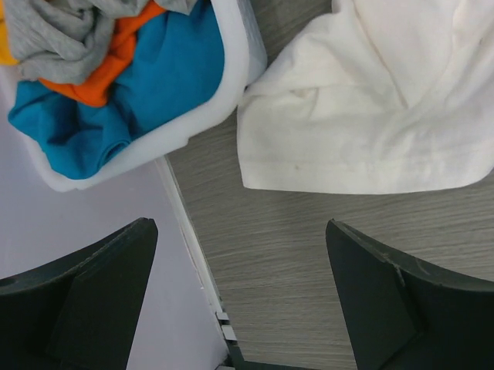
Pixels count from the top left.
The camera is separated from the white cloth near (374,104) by 0.216 m.
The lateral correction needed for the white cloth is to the right.
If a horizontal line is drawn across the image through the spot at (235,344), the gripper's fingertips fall above it.
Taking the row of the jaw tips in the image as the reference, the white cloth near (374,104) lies above it.
